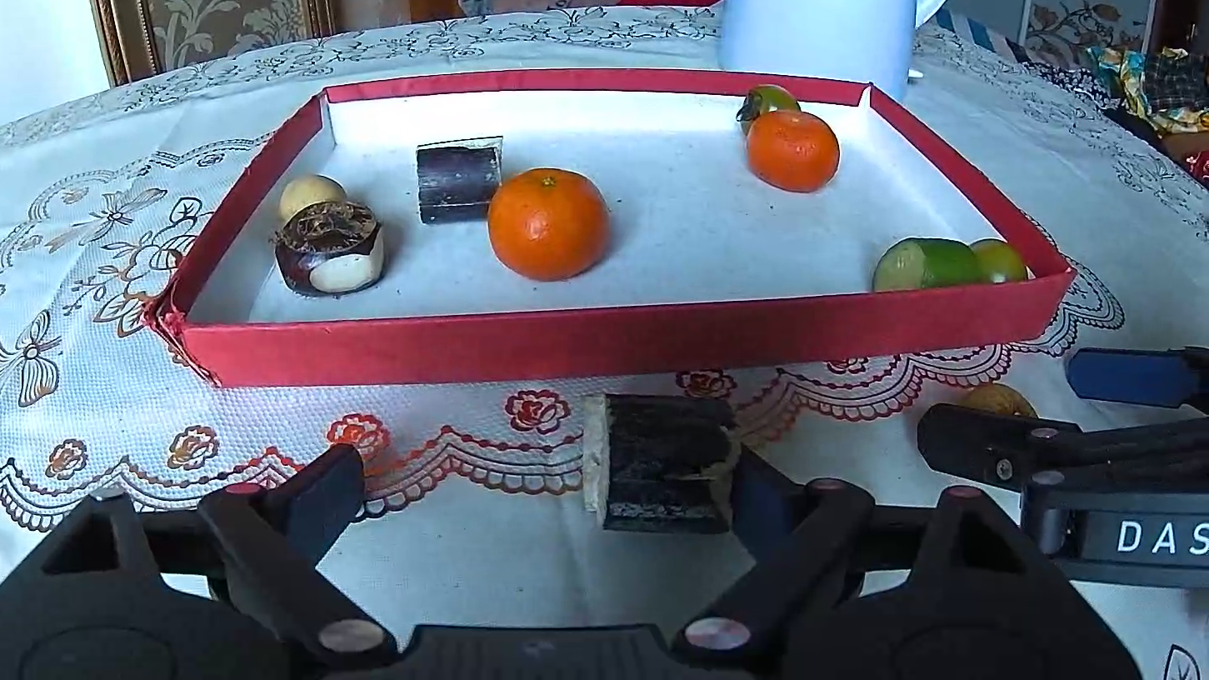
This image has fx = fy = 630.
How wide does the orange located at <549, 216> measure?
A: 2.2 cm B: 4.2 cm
B

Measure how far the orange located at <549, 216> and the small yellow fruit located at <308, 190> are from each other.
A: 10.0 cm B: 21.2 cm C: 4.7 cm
A

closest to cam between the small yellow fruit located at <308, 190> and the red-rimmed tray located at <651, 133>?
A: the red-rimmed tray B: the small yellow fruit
B

